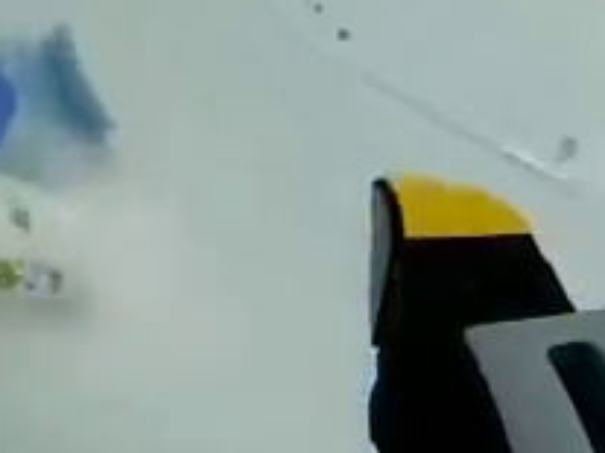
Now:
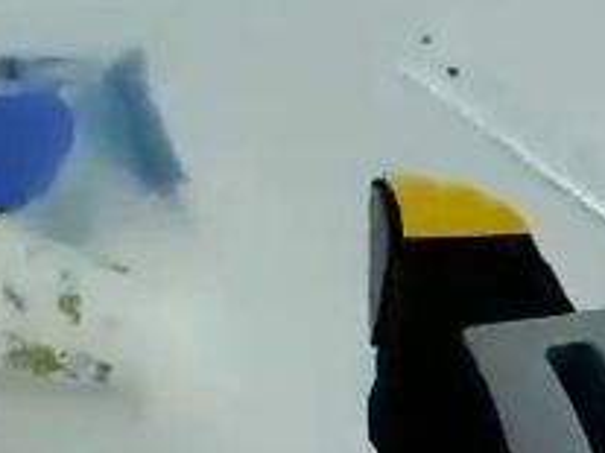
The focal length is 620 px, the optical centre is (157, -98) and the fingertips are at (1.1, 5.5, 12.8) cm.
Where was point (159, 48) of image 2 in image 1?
[85, 27]
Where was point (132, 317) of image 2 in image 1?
[77, 239]
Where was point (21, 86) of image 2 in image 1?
out of view
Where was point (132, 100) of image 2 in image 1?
[64, 70]
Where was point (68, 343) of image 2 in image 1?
[24, 255]
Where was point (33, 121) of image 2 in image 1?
out of view
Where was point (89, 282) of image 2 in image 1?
[36, 208]
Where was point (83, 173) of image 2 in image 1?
[25, 132]
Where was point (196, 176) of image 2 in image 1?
[124, 125]
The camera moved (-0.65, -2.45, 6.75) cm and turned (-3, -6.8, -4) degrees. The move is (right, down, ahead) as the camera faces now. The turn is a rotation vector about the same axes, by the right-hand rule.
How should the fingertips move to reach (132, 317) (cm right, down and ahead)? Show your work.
In image 1: (77, 239)
Lens distortion: too large to triangulate
Depth ≈ 20.1 cm
Right of the camera ≈ -1.0 cm
Down from the camera ≈ 16.1 cm
Offset = (right, down, depth) - fingertips = (-1.0, 16.1, 20.1) - (1.1, 5.5, 12.8) = (-2.1, 10.6, 7.3) cm
If I closed now, would that point be between the fingertips? no
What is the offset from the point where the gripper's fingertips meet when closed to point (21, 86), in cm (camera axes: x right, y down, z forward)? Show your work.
In image 1: out of view, so can't triangulate
Depth ≈ 34.9 cm
Right of the camera ≈ -8.0 cm
Down from the camera ≈ 10.9 cm
Offset = (right, down, depth) - fingertips = (-8.0, 10.9, 34.9) - (1.1, 5.5, 12.8) = (-9.1, 5.4, 22.1) cm
If I closed now, would that point be between the fingertips? no
